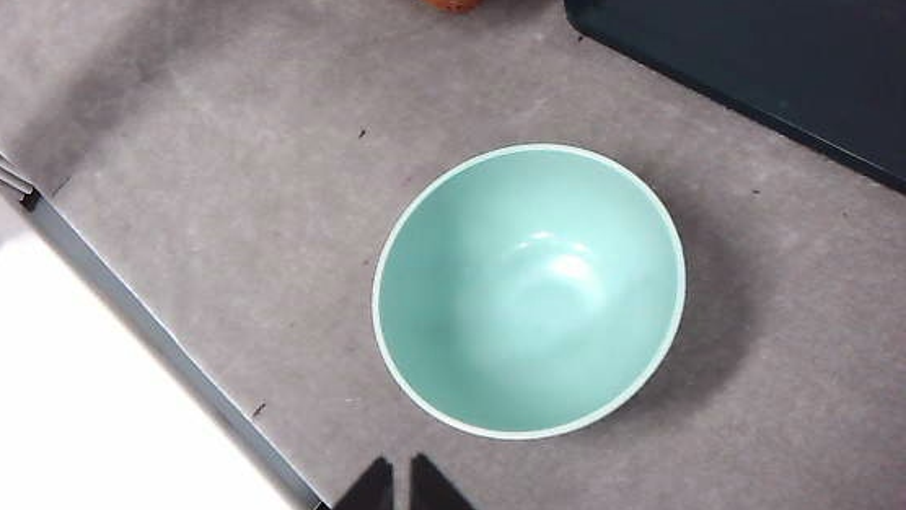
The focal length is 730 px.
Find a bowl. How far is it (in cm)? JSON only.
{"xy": [530, 287], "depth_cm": 33.4}
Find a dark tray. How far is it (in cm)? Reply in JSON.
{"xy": [776, 21], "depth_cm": 33.2}
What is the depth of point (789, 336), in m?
0.29
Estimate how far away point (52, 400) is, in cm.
41.9
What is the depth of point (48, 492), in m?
0.40
